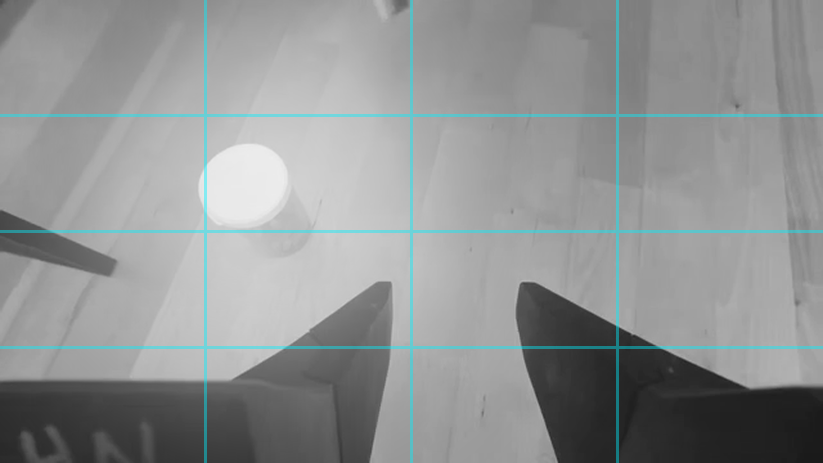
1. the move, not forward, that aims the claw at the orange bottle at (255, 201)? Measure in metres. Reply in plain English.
Translate 0.090 meters left and 0.001 meters up.
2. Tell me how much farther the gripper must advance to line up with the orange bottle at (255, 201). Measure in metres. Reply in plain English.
The orange bottle at (255, 201): 0.104 meters.
